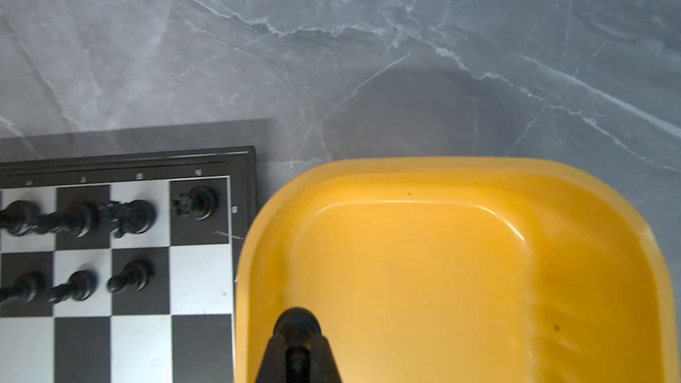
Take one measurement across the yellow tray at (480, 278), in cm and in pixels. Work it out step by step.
Real span ≈ 16.2 cm
Edges: (236, 312), (673, 312)
Span in pixels = 673 - 236 = 437 px
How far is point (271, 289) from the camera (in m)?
0.168
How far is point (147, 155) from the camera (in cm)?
19.0
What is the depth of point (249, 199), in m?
0.183
